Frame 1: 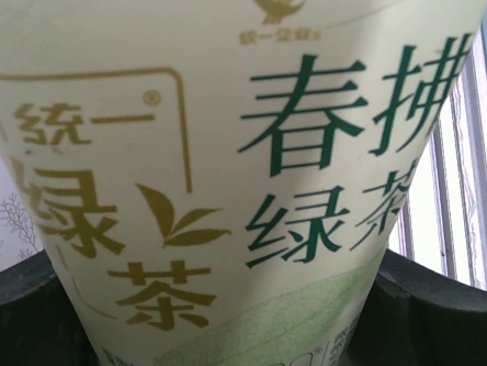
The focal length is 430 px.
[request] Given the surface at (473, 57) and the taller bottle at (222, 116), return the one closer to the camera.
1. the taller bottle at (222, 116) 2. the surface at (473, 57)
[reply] 1.
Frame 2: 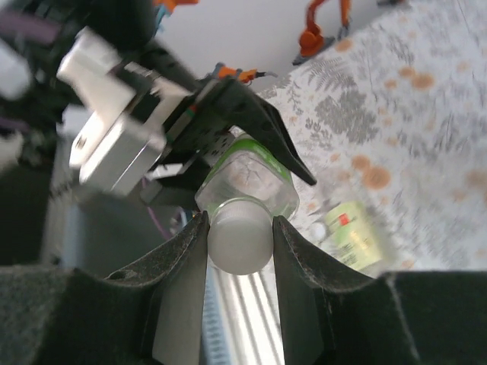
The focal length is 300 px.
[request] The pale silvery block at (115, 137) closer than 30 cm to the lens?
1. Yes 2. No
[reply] 1.
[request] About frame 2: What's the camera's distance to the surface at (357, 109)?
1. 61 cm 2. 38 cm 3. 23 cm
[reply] 1.
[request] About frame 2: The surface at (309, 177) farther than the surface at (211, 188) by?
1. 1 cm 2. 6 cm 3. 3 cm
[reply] 2.
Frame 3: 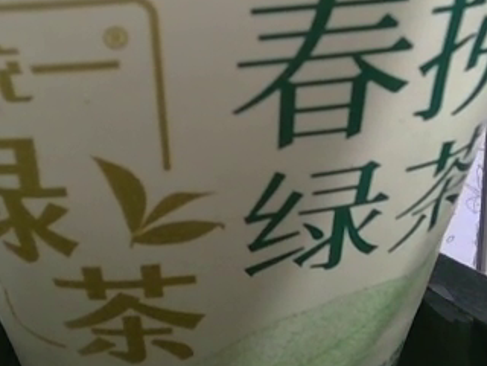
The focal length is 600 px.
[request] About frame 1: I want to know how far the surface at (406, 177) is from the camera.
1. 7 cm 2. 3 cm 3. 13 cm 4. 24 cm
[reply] 1.
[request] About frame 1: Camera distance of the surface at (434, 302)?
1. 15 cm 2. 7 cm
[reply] 2.
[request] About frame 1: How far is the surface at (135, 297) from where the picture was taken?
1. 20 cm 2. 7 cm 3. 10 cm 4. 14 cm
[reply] 2.
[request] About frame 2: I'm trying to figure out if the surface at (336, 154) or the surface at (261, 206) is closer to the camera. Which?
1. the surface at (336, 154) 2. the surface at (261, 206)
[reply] 2.
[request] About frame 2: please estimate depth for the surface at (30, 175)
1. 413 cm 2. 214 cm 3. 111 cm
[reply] 3.
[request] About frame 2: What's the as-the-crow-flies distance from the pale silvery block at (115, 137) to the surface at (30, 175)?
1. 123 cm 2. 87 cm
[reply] 1.
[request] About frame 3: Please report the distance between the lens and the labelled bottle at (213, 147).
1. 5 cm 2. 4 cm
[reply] 1.
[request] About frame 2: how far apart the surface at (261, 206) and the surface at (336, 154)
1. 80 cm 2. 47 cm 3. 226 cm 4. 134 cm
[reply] 2.
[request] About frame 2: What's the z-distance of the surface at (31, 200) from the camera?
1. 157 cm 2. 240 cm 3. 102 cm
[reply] 3.
